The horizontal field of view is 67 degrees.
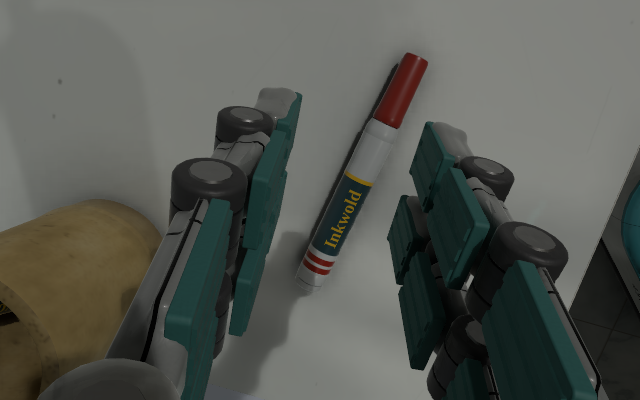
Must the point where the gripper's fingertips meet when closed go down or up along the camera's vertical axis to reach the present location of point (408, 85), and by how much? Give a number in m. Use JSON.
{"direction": "up", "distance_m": 0.057}

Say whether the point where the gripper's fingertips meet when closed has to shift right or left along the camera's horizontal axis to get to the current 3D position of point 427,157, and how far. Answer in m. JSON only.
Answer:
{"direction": "right", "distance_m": 0.024}

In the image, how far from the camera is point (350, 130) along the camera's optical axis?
265 mm

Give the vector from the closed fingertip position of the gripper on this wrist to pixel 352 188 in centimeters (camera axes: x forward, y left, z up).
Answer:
(10.6, -0.9, 0.6)

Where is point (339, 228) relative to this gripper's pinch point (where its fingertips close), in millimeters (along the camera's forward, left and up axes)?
(113, -2, -16)

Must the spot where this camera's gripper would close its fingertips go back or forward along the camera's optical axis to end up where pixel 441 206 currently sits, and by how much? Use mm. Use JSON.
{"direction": "back", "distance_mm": 25}

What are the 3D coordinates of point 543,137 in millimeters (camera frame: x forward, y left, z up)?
(254, -118, 33)

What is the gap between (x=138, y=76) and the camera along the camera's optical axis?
272mm

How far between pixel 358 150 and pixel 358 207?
3.1 centimetres

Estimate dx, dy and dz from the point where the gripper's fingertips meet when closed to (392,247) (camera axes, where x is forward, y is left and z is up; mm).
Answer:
(17, -16, -17)

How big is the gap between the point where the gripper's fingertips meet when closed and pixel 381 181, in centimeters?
12.4

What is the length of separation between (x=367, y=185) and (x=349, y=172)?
1.2 centimetres

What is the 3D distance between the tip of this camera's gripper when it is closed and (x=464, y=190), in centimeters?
4.2

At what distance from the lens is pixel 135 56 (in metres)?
0.270

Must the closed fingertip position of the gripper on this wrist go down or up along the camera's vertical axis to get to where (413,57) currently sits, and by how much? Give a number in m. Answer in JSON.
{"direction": "up", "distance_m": 0.071}

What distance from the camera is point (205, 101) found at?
0.889 feet

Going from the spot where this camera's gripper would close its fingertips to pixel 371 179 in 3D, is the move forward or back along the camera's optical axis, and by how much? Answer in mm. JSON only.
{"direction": "forward", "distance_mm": 107}

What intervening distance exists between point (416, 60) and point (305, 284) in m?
0.134

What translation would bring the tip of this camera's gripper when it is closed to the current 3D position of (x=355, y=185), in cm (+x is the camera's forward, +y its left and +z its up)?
(10.6, -1.0, 0.8)

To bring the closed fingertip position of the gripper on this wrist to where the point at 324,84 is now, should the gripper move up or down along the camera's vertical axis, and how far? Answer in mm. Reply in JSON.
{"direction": "up", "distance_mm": 63}
